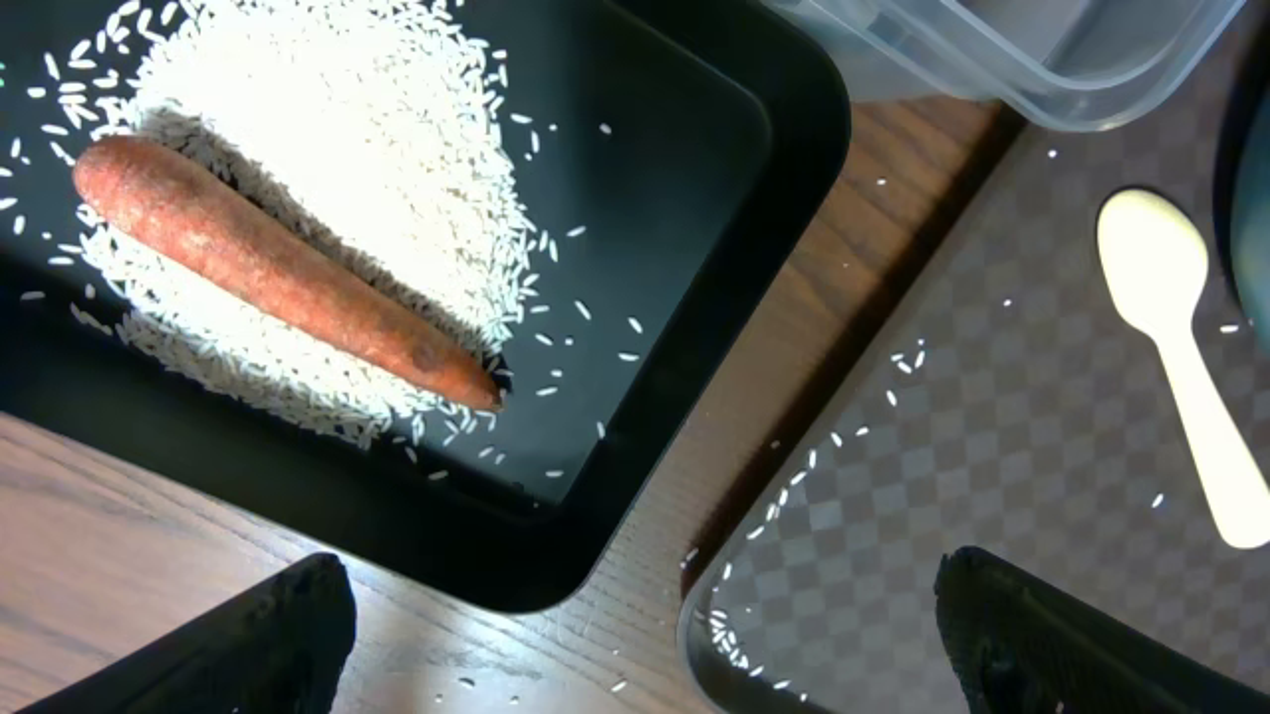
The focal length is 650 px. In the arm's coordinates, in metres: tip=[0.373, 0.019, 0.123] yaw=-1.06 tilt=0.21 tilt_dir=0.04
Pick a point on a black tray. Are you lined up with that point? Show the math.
Black tray: pixel (695, 189)
Going straight down, the gripper lands at: (599, 357)
Error right in the image ~ 0.030 m
Error up in the image ~ 0.055 m
Image right, in the arm's axes = (cos(yaw), sin(yaw)) = (cos(-1.06), sin(-1.06)) = (0.489, -0.872)
Image up, in the arm's axes = (-sin(yaw), cos(yaw)) = (0.872, 0.489)
Move = error right * image right + error up * image up = 0.030 * (0.489, -0.872) + 0.055 * (0.872, 0.489) = (0.063, 0.001) m
Target = tip + move = (0.373, 0.019) + (0.063, 0.001) = (0.436, 0.020) m
Distance to move = sqrt(0.063**2 + 0.001**2) = 0.063 m
Lined up (within 0.02 m)? 0.063 >= 0.02, so no
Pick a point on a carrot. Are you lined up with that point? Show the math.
Carrot: pixel (151, 191)
Going straight down, the gripper lands at: (599, 357)
Error right in the image ~ -0.119 m
Error up in the image ~ 0.054 m
Image right, in the arm's axes = (cos(yaw), sin(yaw)) = (cos(-1.06), sin(-1.06)) = (0.489, -0.872)
Image up, in the arm's axes = (-sin(yaw), cos(yaw)) = (0.872, 0.489)
Move = error right * image right + error up * image up = -0.119 * (0.489, -0.872) + 0.054 * (0.872, 0.489) = (-0.011, 0.130) m
Target = tip + move = (0.373, 0.019) + (-0.011, 0.130) = (0.362, 0.149) m
Distance to move = sqrt((-0.011)**2 + 0.130**2) = 0.130 m
Lined up (within 0.02 m)? 0.130 >= 0.02, so no
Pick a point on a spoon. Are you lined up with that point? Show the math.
Spoon: pixel (1153, 250)
Going straight down, the gripper lands at: (599, 357)
Error right in the image ~ 0.191 m
Error up in the image ~ 0.038 m
Image right, in the arm's axes = (cos(yaw), sin(yaw)) = (cos(-1.06), sin(-1.06)) = (0.489, -0.872)
Image up, in the arm's axes = (-sin(yaw), cos(yaw)) = (0.872, 0.489)
Move = error right * image right + error up * image up = 0.191 * (0.489, -0.872) + 0.038 * (0.872, 0.489) = (0.127, -0.148) m
Target = tip + move = (0.373, 0.019) + (0.127, -0.148) = (0.500, -0.129) m
Distance to move = sqrt(0.127**2 + (-0.148)**2) = 0.195 m
Lined up (within 0.02 m)? 0.195 >= 0.02, so no
